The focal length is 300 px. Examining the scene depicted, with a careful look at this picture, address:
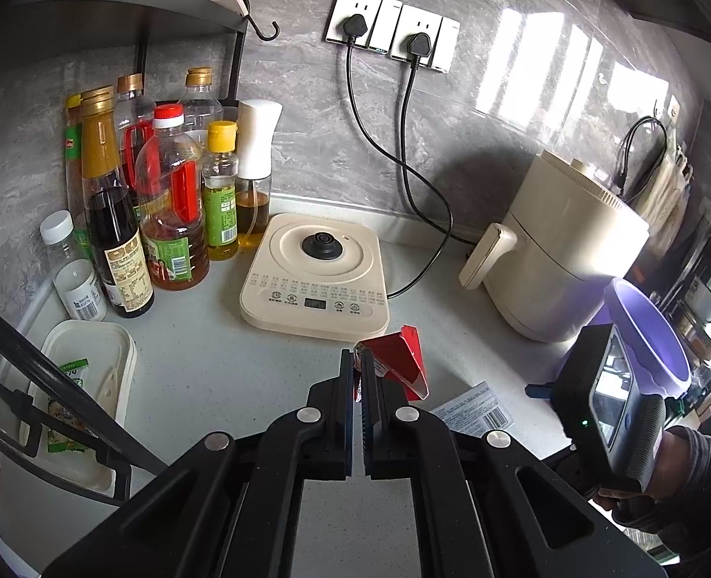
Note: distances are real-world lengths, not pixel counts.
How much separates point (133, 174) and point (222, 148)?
119mm

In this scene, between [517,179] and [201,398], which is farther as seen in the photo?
[517,179]

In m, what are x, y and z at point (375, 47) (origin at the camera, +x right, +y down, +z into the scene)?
(0.028, -0.318, 0.294)

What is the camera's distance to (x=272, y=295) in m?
0.32

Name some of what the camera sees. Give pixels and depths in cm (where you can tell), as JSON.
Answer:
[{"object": "folded red wrapper", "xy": [399, 360], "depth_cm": 13.3}, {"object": "purple bin", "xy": [651, 339]}, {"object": "cream air fryer", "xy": [570, 254], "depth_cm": 30.6}, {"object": "white tray", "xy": [97, 349]}, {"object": "box", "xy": [476, 410], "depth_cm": 27.3}]

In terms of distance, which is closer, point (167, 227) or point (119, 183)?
point (119, 183)

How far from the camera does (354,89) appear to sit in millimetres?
346

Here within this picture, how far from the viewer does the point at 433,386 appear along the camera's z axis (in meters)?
0.31

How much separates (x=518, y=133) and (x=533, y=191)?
129mm

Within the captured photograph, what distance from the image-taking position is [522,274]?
37.7 cm

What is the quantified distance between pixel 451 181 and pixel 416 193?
0.07 m

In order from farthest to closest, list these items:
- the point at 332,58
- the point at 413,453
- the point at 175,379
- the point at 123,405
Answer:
1. the point at 332,58
2. the point at 175,379
3. the point at 123,405
4. the point at 413,453

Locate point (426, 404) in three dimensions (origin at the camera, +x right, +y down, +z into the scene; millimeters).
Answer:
(76, 124, 293)

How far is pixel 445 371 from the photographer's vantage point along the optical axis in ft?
1.09

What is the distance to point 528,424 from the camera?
0.29m

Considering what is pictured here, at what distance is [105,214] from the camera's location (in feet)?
0.64

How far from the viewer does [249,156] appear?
1.083ft

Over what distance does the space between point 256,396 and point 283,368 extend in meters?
0.04
